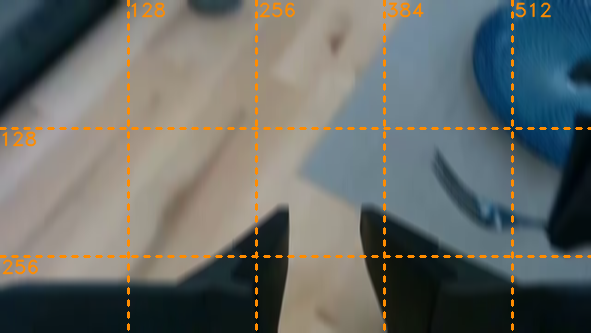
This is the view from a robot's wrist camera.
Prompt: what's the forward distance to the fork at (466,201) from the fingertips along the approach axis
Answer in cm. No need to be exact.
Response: Around 14 centimetres

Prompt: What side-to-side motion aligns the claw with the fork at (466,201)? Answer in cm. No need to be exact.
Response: Right 14 centimetres

